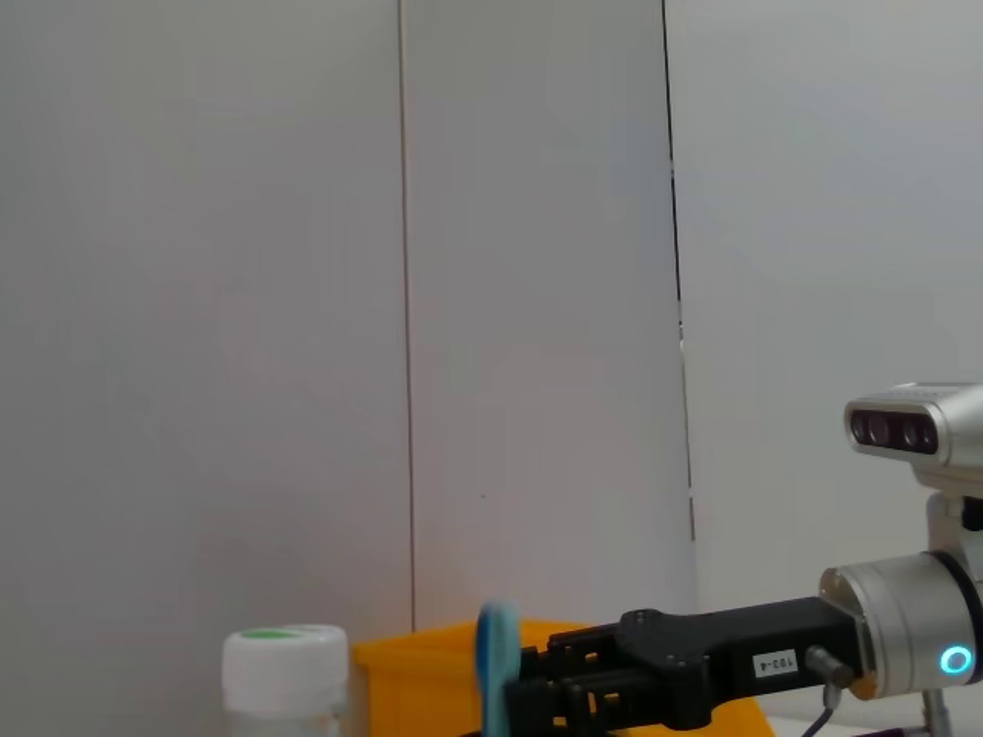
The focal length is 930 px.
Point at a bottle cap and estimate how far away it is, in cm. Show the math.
Pixel: (284, 653)
Endpoints: (221, 672), (347, 672)
Size in the image = 347 - 221 = 126 px
Real size ≈ 3.2 cm
Distance from the camera = focal length * real size / size in the image = 930 * 3.2 / 126 = 23.6 cm
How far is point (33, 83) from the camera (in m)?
0.461
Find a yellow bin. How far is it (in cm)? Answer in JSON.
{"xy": [423, 668], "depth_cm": 55.1}
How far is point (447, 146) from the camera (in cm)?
71.0
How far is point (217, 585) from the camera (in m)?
0.515
